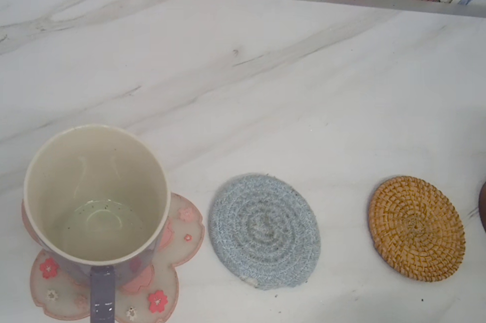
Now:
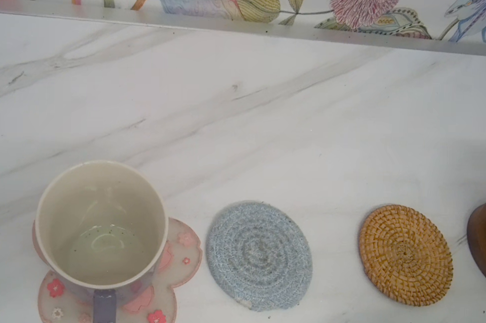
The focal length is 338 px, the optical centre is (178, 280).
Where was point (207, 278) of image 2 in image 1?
[210, 256]
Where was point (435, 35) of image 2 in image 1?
out of view
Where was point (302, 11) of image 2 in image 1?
out of view
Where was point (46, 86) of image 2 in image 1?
[32, 50]
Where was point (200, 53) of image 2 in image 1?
[198, 15]
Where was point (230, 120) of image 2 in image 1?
[231, 88]
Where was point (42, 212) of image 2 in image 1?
[30, 182]
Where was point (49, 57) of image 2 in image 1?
[34, 19]
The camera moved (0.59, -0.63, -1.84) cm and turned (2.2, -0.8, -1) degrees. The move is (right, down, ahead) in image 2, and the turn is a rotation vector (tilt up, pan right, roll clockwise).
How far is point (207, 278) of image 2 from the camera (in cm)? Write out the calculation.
Match in image 1: (210, 256)
Lens distortion: small
With the camera's turn undone = (210, 256) rotated by (-2.2, 0.8, 1) degrees = (215, 270)
Disparity in x = 215 - 207 = 8 px, too small to triangulate
Estimated depth ≈ 32.0 cm
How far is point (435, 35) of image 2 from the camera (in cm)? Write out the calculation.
Match in image 1: out of view, so can't triangulate
Estimated depth ≈ 49.6 cm
